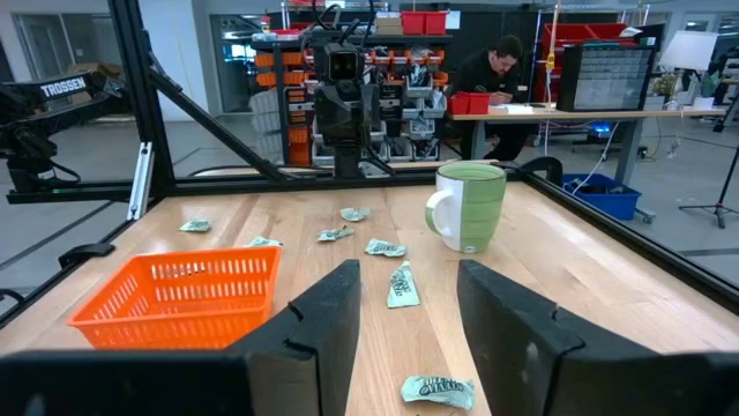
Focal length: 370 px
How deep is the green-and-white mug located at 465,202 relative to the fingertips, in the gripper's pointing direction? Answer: 13.1 in
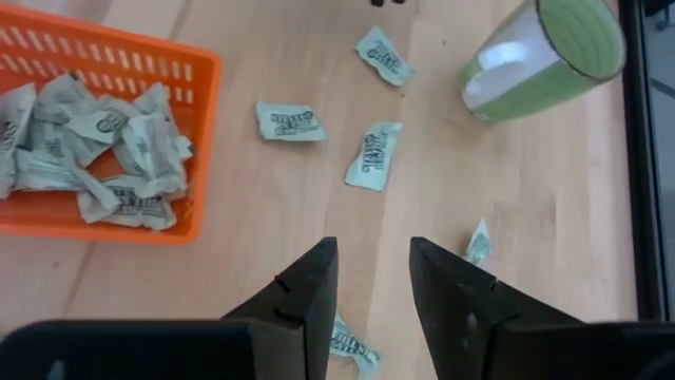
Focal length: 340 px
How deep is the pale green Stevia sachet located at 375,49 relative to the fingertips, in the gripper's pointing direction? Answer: 9.3 in
